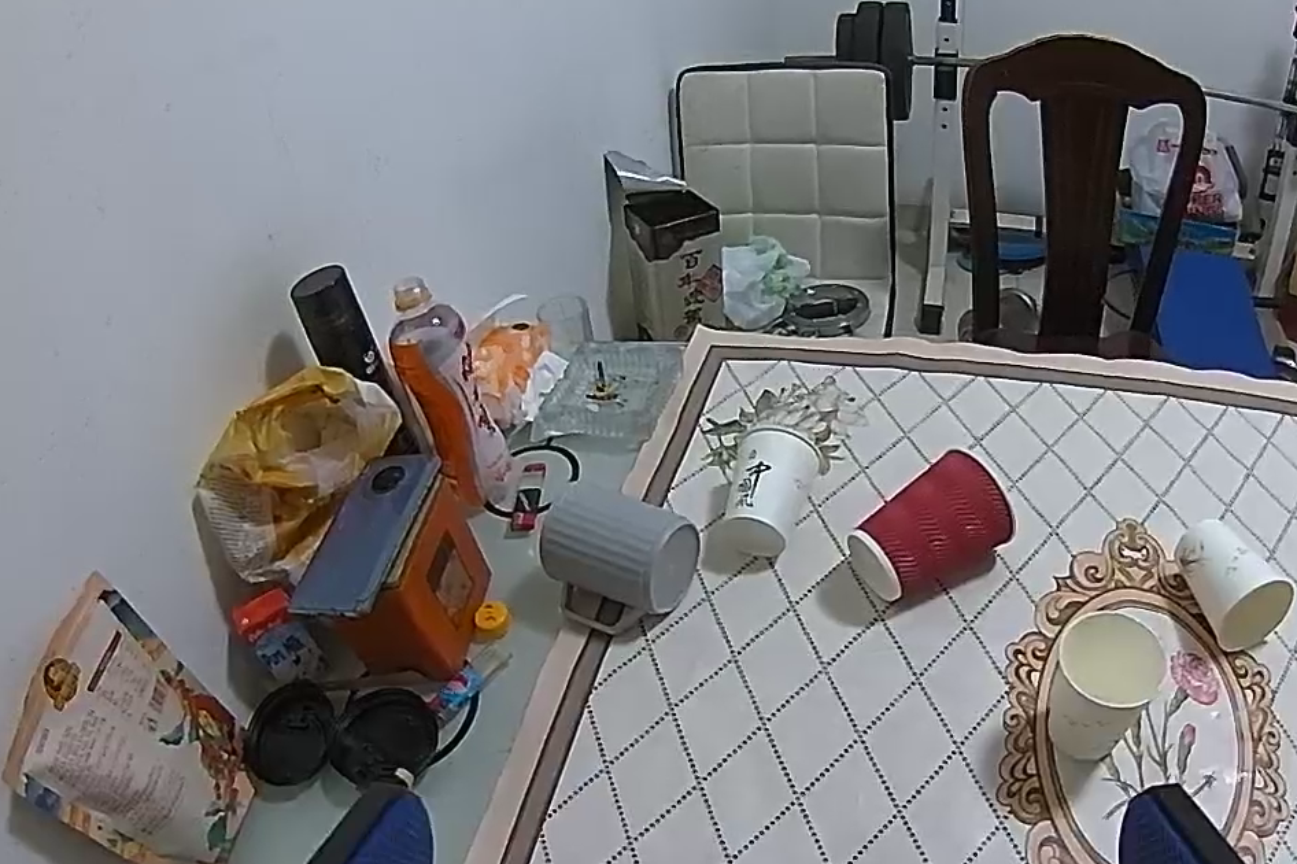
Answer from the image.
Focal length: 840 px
**Question:** in this photo, which way does the grey mug seen at (623, 557) have to slide to end up at the white paper cup seen at (1109, 663): right or left?
**Answer:** Right

**Question:** In the image, is the white paper cup seen at (1109, 663) up or down from the white printed cup seen at (775, 471)?
**Answer:** Down

**Question:** camera frame: the location of the white paper cup seen at (1109, 663) relative to the red ribbed cup seen at (942, 525), as left/right, up/down, forward/back distances? Roughly is fine.
**Answer:** Right by 84 millimeters / down by 87 millimeters / back by 122 millimeters

**Question:** Would the gripper, opening to 88 millimeters, be too small for the grey mug seen at (623, 557)? (yes/no)
**Answer:** Yes

**Question:** State whether the white printed cup seen at (775, 471) lies to the right or left of the white paper cup seen at (1109, 663) as seen in the image.
**Answer:** Left

**Question:** Is the red ribbed cup seen at (942, 525) narrow enough for the robot's fingers, which open to 200 millimeters? (yes/no)
**Answer:** Yes

